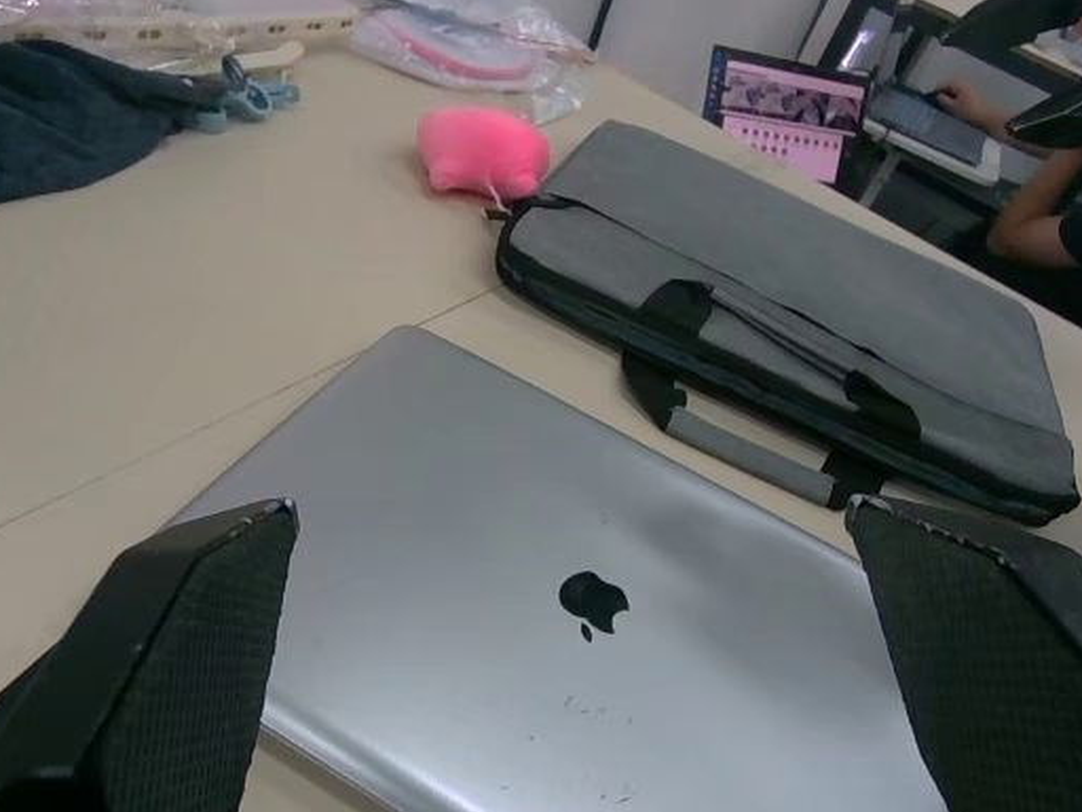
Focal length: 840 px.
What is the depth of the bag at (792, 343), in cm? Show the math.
Physical size: about 35.4 cm
Edge pixels: (513, 213), (1073, 474)
Apparent size = sqrt((1073 - 513)^2 + (474 - 213)^2) = 618 px
Distance = focal length * physical size / apparent size = 840 * 35.4 / 618 = 48.1 cm
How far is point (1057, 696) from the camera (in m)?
0.07
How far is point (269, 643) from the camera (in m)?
0.09
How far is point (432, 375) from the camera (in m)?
0.42
